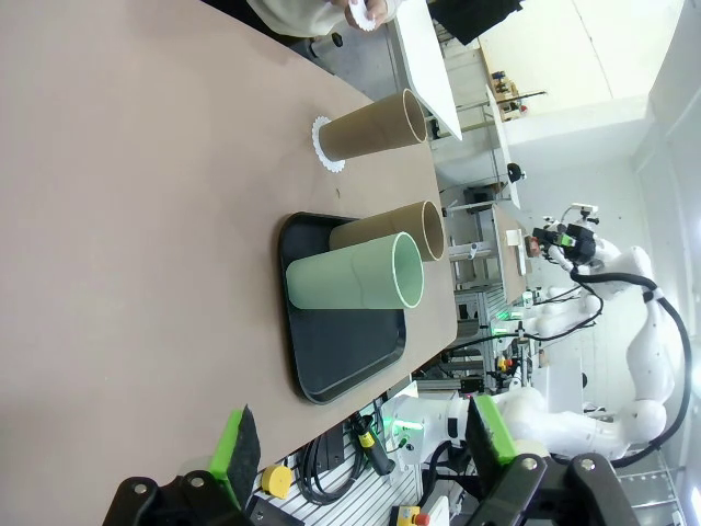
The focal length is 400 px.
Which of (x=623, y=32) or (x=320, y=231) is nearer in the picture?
(x=320, y=231)

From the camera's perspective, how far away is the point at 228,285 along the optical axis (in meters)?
0.422

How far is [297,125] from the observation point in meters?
0.571

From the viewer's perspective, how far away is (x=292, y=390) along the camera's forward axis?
19.16 inches

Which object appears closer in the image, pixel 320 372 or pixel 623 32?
pixel 320 372

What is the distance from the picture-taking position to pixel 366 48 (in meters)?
2.851

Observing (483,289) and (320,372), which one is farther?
(483,289)

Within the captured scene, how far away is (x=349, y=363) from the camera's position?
0.603 metres

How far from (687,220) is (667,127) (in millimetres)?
829

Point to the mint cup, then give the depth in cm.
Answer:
[356, 276], 43.5 cm

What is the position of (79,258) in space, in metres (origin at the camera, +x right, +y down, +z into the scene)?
(-0.225, -0.006, 0.277)

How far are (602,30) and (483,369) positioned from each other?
4.674 meters

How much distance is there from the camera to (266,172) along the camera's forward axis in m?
0.499

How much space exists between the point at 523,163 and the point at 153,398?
15.309 feet

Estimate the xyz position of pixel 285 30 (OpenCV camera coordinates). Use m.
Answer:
(-0.129, -0.476, 0.698)

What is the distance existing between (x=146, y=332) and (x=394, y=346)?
0.511 meters

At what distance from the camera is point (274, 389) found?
45.8 centimetres

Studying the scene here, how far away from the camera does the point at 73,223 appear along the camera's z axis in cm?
27.5
